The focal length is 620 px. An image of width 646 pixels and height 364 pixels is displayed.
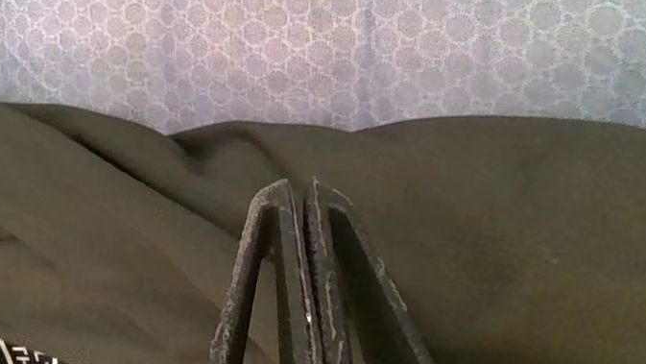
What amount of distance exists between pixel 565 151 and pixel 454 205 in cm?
2.7

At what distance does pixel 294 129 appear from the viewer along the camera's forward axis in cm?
17.5

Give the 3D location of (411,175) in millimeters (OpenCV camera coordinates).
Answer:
(21, -1, 154)

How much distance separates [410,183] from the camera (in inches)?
6.02

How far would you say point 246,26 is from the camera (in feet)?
0.60

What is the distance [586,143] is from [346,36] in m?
0.07

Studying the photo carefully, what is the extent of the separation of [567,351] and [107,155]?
0.14 metres

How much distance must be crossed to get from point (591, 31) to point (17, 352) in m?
0.21

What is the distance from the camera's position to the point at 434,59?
16.8 centimetres

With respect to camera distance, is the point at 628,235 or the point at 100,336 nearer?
the point at 628,235

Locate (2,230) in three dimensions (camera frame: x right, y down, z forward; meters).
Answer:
(-0.109, 0.017, 0.199)

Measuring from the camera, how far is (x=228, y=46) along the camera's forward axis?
7.30 inches

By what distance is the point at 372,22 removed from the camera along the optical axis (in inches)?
6.73

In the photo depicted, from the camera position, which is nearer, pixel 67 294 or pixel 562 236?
pixel 562 236

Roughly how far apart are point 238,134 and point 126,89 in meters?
0.05

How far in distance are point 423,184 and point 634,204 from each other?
0.143 ft

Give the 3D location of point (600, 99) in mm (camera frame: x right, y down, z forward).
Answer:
(65, -19, 157)

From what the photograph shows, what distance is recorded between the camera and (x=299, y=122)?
0.598 feet

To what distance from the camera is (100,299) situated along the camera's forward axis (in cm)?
18.5

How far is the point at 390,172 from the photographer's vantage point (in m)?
0.16

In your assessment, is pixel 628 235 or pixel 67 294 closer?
pixel 628 235
